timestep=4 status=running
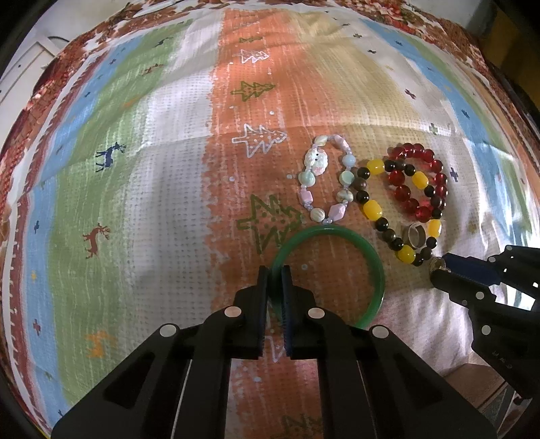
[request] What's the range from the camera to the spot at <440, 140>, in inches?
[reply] 6.3 inches
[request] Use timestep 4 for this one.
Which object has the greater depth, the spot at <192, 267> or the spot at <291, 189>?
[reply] the spot at <291, 189>
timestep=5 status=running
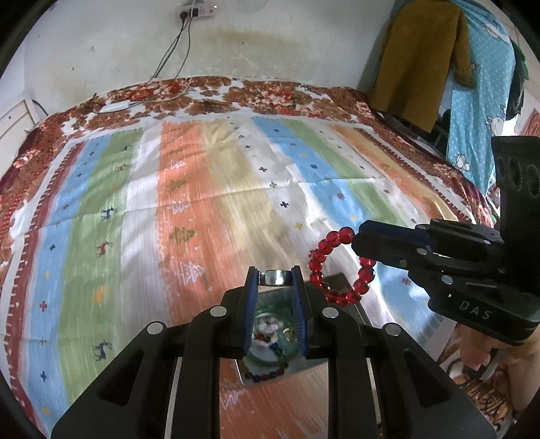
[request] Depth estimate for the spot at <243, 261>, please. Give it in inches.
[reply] 11.6 inches
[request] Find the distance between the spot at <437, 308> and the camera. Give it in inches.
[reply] 2.9 inches
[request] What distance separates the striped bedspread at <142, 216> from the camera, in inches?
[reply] 12.2 inches
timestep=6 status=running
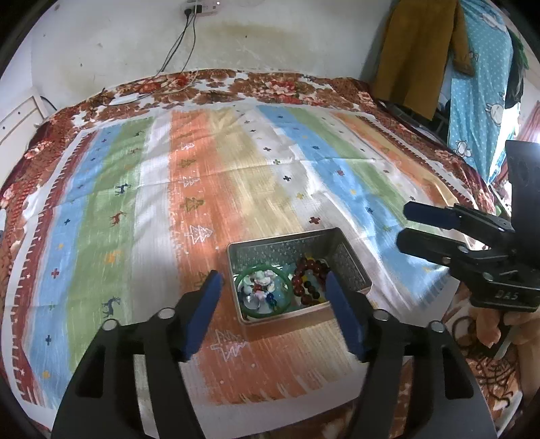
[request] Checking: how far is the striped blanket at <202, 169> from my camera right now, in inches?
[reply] 15.8 inches
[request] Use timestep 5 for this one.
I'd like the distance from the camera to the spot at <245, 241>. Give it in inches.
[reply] 12.7 inches
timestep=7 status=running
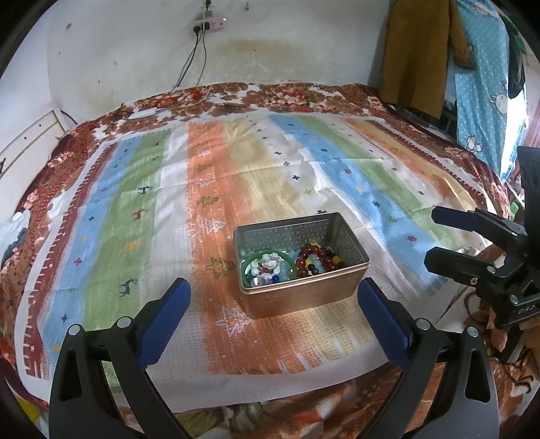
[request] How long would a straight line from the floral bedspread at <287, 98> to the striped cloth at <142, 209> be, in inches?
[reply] 35.1 inches
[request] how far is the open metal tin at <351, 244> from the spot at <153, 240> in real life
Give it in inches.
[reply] 11.7 inches
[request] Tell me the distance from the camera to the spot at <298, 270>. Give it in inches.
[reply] 10.2 inches
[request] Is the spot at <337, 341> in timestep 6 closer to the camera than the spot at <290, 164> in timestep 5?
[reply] yes
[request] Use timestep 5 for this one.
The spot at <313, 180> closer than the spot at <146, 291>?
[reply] no
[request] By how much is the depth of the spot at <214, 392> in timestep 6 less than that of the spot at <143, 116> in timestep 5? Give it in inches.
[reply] 17.1 inches
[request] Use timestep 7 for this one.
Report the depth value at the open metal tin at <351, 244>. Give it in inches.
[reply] 9.7 inches
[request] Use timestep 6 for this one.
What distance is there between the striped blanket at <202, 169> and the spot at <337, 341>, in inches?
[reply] 15.2 inches
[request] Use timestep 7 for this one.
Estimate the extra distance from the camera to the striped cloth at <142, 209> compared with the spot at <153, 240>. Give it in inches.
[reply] 2.0 inches
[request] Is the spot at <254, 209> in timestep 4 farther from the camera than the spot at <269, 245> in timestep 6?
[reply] no
